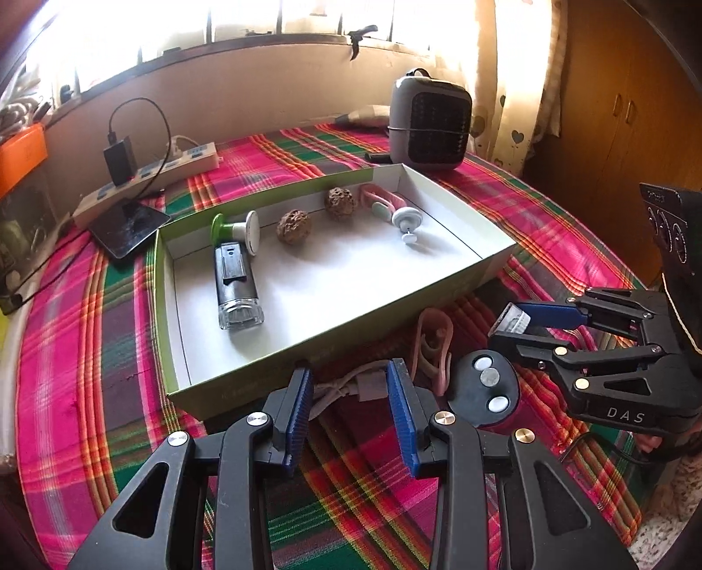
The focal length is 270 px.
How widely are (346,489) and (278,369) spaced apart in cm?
6.7

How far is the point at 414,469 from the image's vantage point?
0.212ft

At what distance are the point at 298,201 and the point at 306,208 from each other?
1.0cm

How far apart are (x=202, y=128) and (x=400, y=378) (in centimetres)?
55.5

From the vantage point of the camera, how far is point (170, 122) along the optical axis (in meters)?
0.34

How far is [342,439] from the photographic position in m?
0.12

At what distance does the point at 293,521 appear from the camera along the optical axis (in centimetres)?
9.1

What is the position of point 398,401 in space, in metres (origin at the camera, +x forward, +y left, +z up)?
(0.093, -0.017, -0.038)

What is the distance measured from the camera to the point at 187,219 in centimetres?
17.7

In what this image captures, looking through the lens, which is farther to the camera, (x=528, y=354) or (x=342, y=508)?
(x=528, y=354)

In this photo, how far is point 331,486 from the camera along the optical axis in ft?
0.34

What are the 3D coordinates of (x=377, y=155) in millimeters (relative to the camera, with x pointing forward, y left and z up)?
(343, -38, 201)

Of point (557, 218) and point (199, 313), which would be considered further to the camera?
point (557, 218)

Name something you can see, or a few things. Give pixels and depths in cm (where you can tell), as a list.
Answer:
- black flashlight [235, 285]: 15.1 cm
- white USB cable [351, 386]
- green-and-white box [307, 351]: 12.3 cm
- green-and-white spool [237, 228]: 18.1 cm
- charger [119, 162]
- pink clip [435, 347]: 15.1 cm

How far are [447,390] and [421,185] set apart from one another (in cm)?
19.5

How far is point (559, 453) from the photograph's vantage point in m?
0.11

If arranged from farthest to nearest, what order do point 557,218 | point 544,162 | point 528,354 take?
point 544,162, point 557,218, point 528,354

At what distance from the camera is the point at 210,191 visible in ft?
0.89
